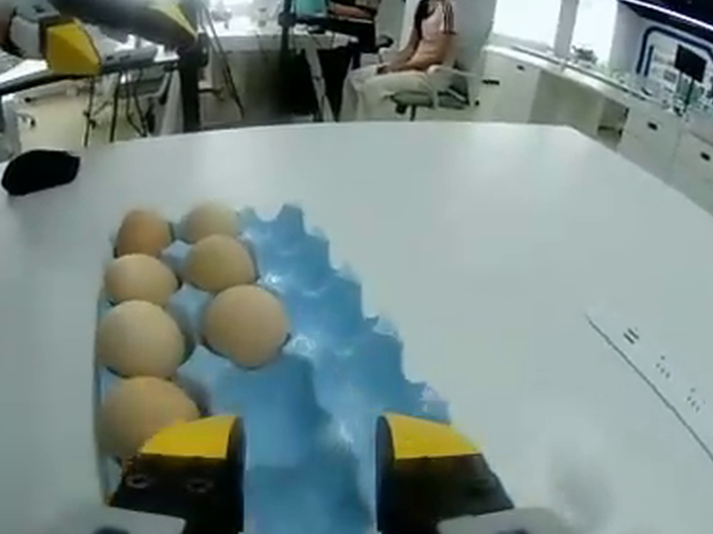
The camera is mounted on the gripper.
Starting a slow downward pan at the top of the picture, which would a viewer see before the other: the tan egg @ 243,321 or the brown egg @ 142,407?
the tan egg
Was the camera aimed too far right to have the tan egg @ 243,321 centred?
yes
In the picture, is moving to the tan egg @ 243,321 from the centre a move away from or towards the right edge?
away from
